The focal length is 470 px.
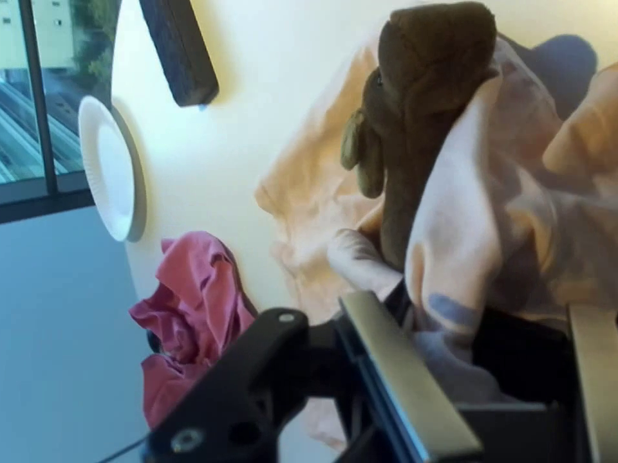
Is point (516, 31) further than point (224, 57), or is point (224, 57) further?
point (224, 57)

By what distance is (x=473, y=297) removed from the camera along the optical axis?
0.404ft

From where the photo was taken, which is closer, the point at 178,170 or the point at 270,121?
the point at 270,121

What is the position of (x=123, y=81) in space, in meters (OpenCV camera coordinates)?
(-0.255, -0.206, 0.666)

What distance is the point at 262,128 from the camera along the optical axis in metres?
0.430

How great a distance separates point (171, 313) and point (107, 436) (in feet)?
1.937

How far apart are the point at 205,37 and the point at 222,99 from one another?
62 mm

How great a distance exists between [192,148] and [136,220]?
25.1cm

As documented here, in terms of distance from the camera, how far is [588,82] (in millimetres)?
208

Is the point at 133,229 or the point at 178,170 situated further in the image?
the point at 133,229

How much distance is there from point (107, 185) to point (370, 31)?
25.42 inches

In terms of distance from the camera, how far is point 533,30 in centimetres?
22.3

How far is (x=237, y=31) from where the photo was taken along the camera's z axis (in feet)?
1.408

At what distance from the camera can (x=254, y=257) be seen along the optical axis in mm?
498

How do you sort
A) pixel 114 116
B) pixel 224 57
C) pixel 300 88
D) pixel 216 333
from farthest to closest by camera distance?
pixel 114 116 > pixel 216 333 > pixel 224 57 > pixel 300 88

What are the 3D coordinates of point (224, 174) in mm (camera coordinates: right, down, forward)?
(-90, -61, 508)

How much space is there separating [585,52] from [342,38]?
164 mm

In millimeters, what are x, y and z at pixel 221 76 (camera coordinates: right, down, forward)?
(-84, -151, 465)

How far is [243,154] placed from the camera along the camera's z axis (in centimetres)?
46.7

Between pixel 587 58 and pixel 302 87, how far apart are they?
0.696ft

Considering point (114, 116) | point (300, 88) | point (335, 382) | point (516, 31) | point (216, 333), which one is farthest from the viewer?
point (114, 116)

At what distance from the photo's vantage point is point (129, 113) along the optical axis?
68.0 centimetres

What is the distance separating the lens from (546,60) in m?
0.222
